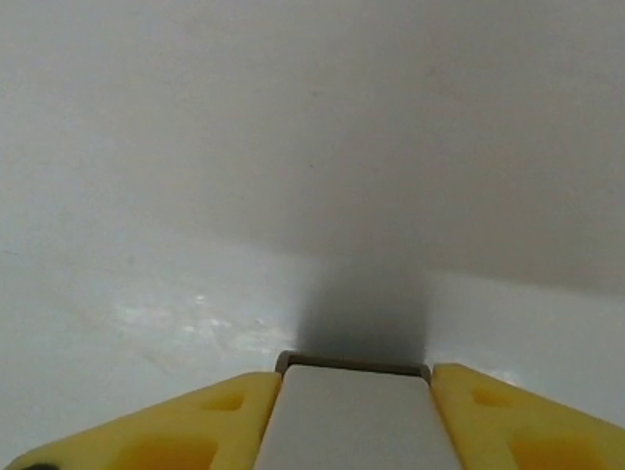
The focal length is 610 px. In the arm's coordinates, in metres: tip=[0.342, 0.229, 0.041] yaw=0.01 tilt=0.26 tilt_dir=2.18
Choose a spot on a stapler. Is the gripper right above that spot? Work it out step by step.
Stapler: at (353, 461)
Going straight down, the gripper lands at: (374, 322)
Gap right in the image: about 0.004 m
Gap up in the image: about 0.012 m, ignoring height (the point only appears below the landing spot because of the viewpoint)
Image right, in the arm's axes = (cos(yaw), sin(yaw)) = (cos(0.01), sin(0.01)) = (1.000, 0.010)
Image up, in the arm's axes = (-sin(yaw), cos(yaw)) = (-0.010, 1.000)
Move = gap right * image right + gap up * image up = 0.004 * (1.000, 0.010) + 0.012 * (-0.010, 1.000) = (0.004, 0.012) m
Goal = tip + move = (0.342, 0.229) + (0.004, 0.012) = (0.346, 0.241) m
Length of the move = sqrt(0.004^2 + 0.012^2) = 0.013 m
Lined up (within 0.02 m)? 0.013 < 0.02, so yes
